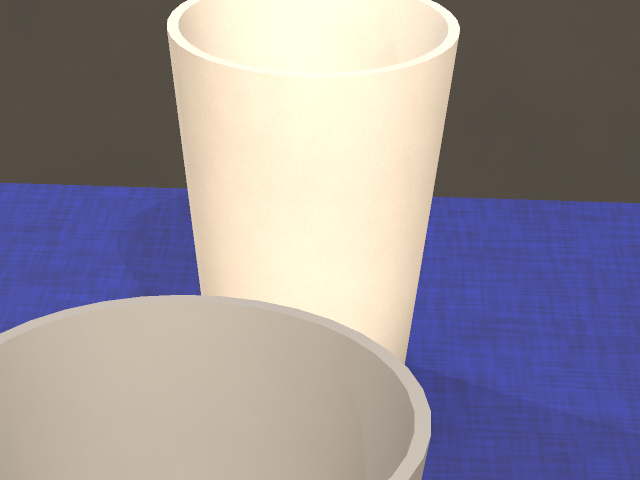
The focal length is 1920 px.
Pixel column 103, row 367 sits 38.4 cm from the camera.
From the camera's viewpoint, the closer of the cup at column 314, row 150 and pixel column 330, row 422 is pixel column 330, row 422.
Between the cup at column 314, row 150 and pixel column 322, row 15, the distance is 7.1 cm.
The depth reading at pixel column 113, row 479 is 39.2 cm.
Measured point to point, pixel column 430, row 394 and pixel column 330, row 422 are 17.0 cm apart.
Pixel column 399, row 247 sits 50.6 cm from the camera.
